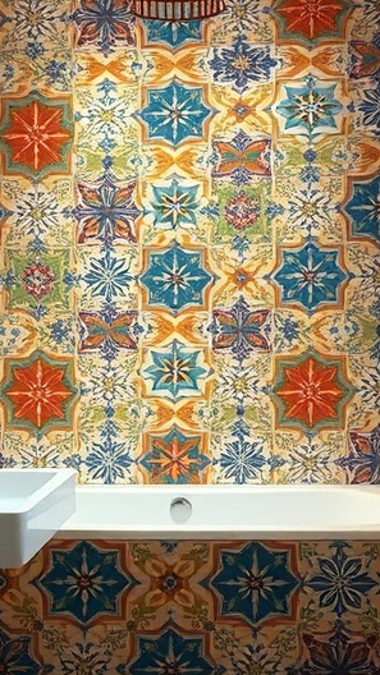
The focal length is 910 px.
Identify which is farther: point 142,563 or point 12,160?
point 12,160

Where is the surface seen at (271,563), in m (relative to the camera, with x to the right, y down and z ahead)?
(0.24, 0.67, 2.68)

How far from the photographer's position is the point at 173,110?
11.3 ft

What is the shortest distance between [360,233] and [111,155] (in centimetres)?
98

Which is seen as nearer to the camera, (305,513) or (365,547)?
(365,547)

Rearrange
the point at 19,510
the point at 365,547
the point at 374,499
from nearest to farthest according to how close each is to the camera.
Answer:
the point at 19,510 < the point at 365,547 < the point at 374,499

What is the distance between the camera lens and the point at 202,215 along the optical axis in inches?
135

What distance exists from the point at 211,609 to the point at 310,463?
3.00ft

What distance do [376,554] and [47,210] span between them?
5.72 ft

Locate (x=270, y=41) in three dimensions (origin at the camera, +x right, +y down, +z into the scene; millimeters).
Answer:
(301, -1107, 3440)

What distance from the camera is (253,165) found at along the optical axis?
11.3ft

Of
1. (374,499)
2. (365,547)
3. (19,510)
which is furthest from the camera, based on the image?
(374,499)

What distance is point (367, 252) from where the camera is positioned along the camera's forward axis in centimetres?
343

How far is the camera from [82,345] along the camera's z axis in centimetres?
344

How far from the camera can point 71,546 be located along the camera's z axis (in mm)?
2703

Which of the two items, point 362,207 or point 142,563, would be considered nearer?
point 142,563

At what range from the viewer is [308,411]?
343 cm

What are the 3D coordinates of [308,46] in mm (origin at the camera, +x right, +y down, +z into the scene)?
(444, -1086, 3437)

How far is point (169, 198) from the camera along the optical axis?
11.3 feet

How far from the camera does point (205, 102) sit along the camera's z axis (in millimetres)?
3434

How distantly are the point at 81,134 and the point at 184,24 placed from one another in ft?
1.84

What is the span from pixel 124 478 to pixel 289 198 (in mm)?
1228

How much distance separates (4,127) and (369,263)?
1468 mm
